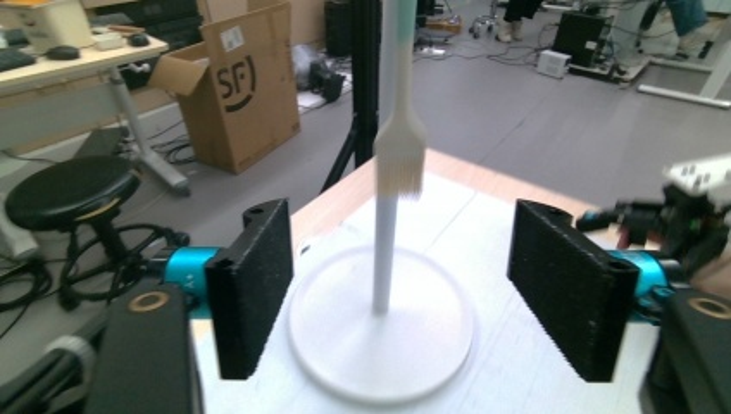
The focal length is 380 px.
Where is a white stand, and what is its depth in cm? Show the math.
Pixel: (381, 357)
Endpoints: (290, 325), (473, 325)
Span in pixels = 473 − 290 = 183 px
Actual span ≈ 20.2 cm
Distance = focal length × actual span ÷ span in pixels = 380 × 20.2 ÷ 183 = 41.9 cm
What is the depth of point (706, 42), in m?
3.217
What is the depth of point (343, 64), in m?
2.901
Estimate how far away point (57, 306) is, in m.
1.183
